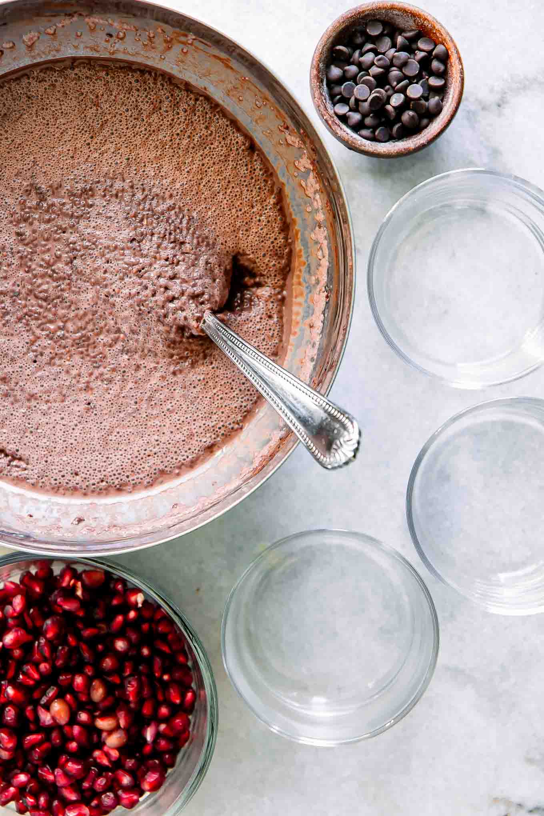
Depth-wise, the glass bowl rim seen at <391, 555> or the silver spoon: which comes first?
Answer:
the silver spoon
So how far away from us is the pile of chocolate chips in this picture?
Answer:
~0.432 m
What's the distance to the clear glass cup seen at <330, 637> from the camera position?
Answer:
~0.472 m
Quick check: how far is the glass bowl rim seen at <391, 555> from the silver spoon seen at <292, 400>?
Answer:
~0.126 m
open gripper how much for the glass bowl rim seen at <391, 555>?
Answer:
~0.096 m
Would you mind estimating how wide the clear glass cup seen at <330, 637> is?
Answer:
~0.098 m
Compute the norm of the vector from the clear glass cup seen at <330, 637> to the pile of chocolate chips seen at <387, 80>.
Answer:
~0.245 m
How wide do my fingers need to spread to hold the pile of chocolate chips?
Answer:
~0.050 m
